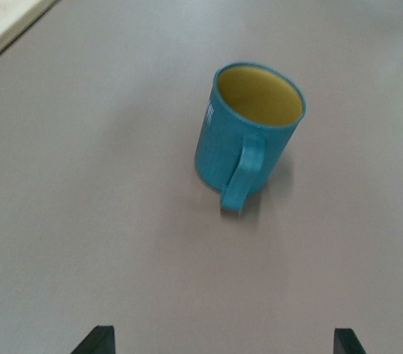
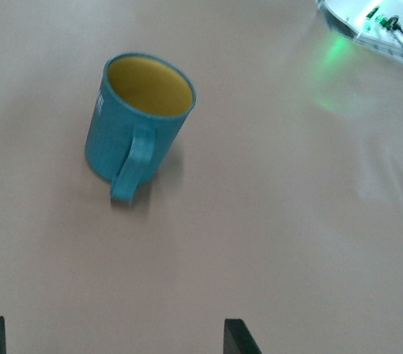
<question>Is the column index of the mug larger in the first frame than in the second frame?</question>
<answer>yes</answer>
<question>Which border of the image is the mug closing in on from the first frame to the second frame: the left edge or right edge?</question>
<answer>left edge</answer>
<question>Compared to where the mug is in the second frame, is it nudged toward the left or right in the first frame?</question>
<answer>right</answer>
